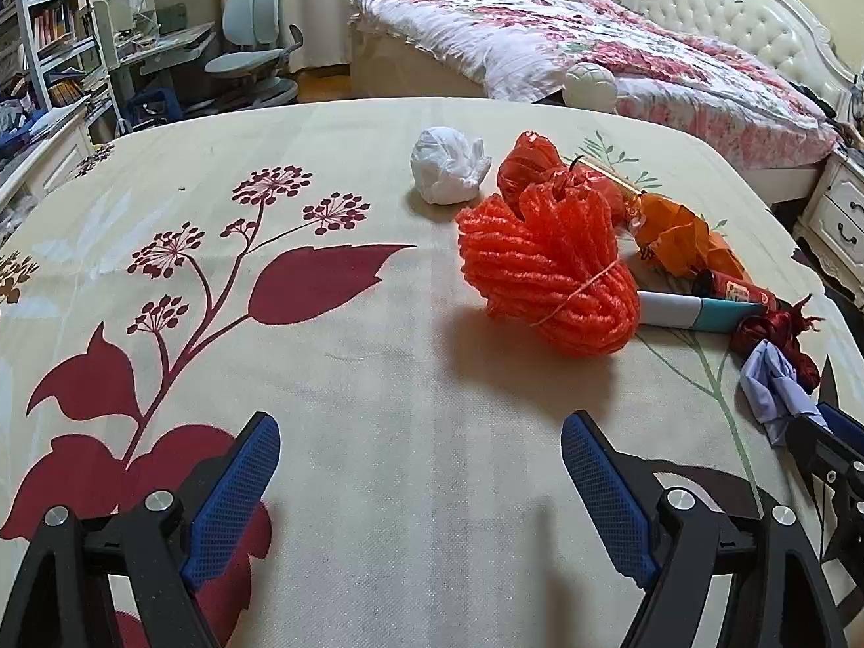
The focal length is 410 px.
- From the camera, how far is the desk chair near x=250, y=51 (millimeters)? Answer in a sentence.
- The desk chair near x=250, y=51 sits 1863 mm from the camera.
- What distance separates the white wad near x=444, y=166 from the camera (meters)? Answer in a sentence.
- From the lens, the white wad near x=444, y=166 is about 0.210 m away.
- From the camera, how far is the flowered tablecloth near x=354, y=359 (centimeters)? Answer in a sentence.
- Measured from the camera, the flowered tablecloth near x=354, y=359 is 16.1 cm away.
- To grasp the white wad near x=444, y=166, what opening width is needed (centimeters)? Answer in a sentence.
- The white wad near x=444, y=166 is approximately 4.4 cm in width.
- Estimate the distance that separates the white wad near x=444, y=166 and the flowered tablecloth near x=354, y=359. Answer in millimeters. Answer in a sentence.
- The actual distance between the white wad near x=444, y=166 and the flowered tablecloth near x=354, y=359 is close to 116 mm.
